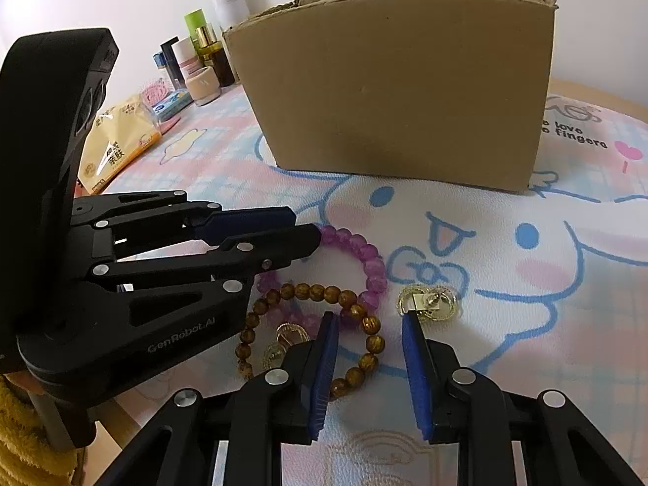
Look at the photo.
Measure how far the gold earring at (427, 305) and the brown cardboard box at (396, 92) are from each other.
Answer:
10.6 cm
How long would the gold earring be if I held it up to a ruler?
Answer:
2.8 cm
How wide is the gold earring, so I know how far to open the claw?
Answer:
1.5 cm
How much distance separates the camera from the yellow packet?
Answer:
26.9 cm
